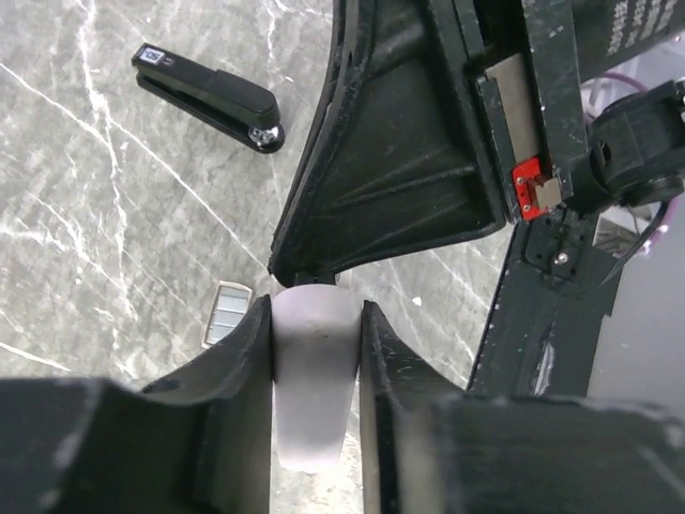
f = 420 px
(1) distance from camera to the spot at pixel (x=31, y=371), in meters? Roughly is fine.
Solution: around 0.34 m
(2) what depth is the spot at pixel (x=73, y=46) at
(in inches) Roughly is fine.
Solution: around 16 in
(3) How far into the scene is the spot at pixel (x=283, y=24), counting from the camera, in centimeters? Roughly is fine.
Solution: around 45 cm
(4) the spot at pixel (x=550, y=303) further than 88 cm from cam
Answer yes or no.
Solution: no
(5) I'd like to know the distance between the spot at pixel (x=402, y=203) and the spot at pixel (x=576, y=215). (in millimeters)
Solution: around 380 mm
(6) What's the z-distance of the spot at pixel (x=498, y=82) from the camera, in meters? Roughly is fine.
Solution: around 0.10 m
